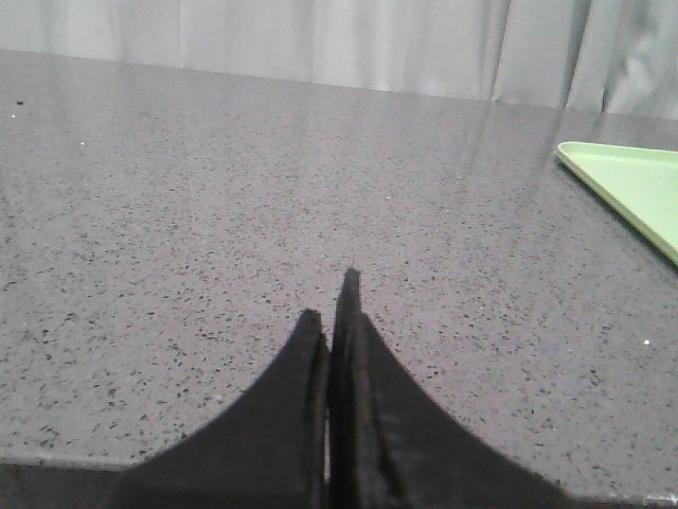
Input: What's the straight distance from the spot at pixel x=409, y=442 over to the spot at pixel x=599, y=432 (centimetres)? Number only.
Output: 17.2
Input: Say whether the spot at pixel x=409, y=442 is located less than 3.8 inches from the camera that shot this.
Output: Yes
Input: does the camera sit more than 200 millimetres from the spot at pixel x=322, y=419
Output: No
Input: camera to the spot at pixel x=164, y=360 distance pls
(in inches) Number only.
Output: 8.5
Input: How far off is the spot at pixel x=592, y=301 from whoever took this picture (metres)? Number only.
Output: 0.289
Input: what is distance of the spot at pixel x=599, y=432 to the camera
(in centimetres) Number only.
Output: 20.4
